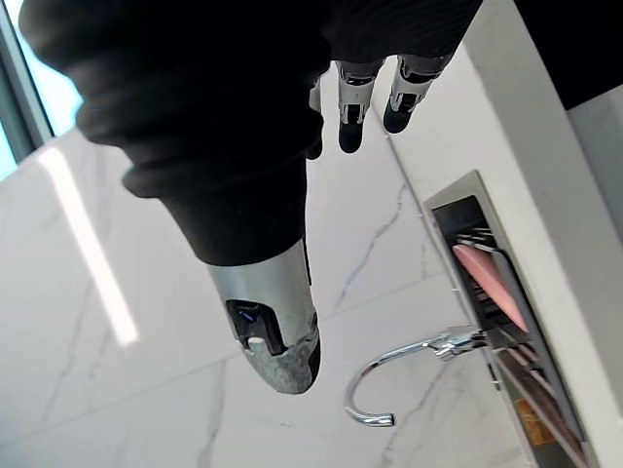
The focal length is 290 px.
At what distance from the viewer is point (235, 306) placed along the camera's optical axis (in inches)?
3.04

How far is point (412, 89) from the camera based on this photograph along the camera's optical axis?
146mm

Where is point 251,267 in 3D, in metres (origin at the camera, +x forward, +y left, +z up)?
(0.072, 0.013, -0.005)

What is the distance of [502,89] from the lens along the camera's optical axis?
229 mm

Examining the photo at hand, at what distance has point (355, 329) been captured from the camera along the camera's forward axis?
2.426 ft

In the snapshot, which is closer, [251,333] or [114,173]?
[251,333]

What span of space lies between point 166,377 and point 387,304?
2.195 ft

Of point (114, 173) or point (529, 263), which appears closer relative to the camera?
point (529, 263)

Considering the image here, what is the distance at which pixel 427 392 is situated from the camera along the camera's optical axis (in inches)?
27.47

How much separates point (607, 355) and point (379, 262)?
523 millimetres

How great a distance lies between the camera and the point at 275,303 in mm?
78

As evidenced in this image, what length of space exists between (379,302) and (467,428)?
0.344m

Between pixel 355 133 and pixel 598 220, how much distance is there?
0.203 metres

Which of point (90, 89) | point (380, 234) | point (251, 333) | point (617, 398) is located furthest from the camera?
point (380, 234)

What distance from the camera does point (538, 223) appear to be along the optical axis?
0.231m

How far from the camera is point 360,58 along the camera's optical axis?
0.326 feet

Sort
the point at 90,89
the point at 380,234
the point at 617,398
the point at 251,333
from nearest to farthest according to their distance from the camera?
the point at 90,89 → the point at 251,333 → the point at 617,398 → the point at 380,234

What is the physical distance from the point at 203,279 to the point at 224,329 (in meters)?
0.149

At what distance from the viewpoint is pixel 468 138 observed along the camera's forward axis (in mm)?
295

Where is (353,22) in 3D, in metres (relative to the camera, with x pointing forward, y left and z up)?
(0.079, -0.013, 0.059)

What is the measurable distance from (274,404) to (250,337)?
0.809 meters

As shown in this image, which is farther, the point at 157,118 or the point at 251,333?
the point at 251,333

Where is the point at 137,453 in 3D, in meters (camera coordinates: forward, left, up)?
(0.886, 0.505, -0.630)
